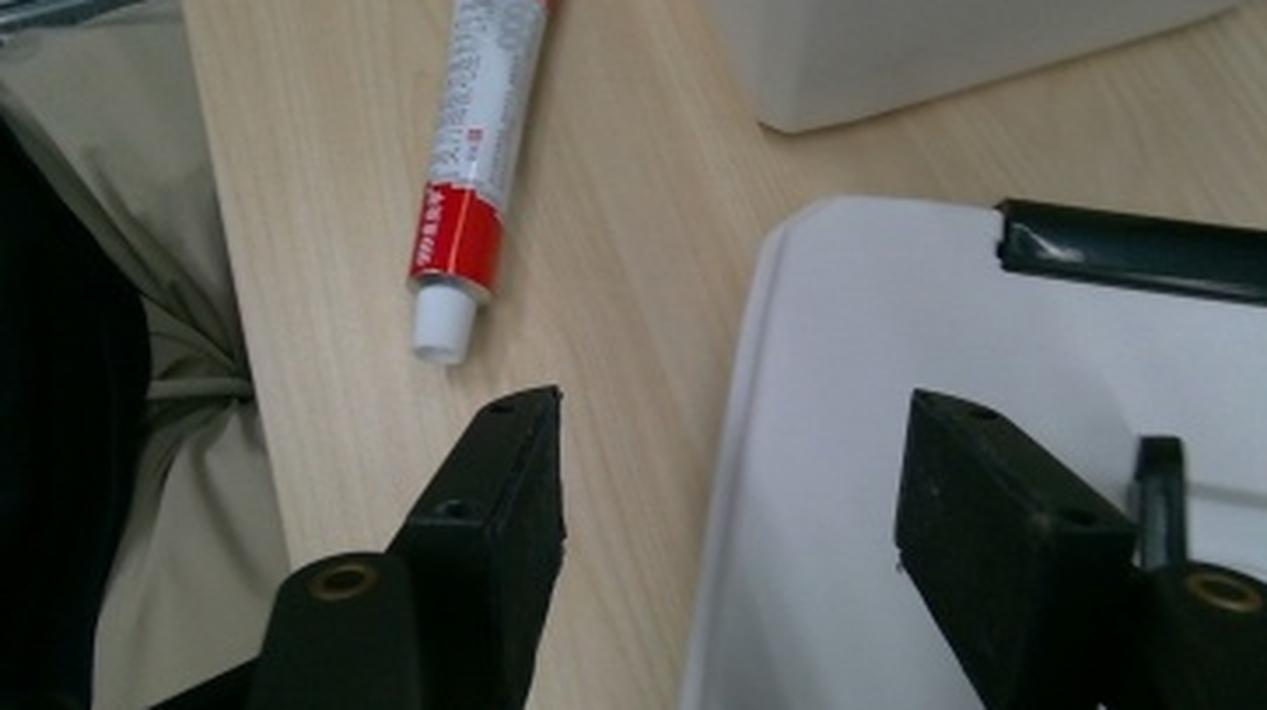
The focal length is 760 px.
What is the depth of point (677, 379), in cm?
20.1
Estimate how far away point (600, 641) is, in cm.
18.2
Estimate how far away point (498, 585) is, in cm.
7.2
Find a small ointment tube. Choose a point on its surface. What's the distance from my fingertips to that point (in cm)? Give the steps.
Where the fingertips would meet: pixel (717, 432), depth ≈ 11.2 cm
Small ointment tube: pixel (474, 218), depth ≈ 19.7 cm
Forward = object depth - fingertip depth = 19.7 - 11.2 = 8.5 cm
Right of the fingertips ≈ -5.6 cm
Down from the fingertips ≈ -5.0 cm
Distance = sqrt(forward^2 + right^2 + down^2) = sqrt(8.5^2 + (-5.6)^2 + (-5.0)^2) = 11.3 cm
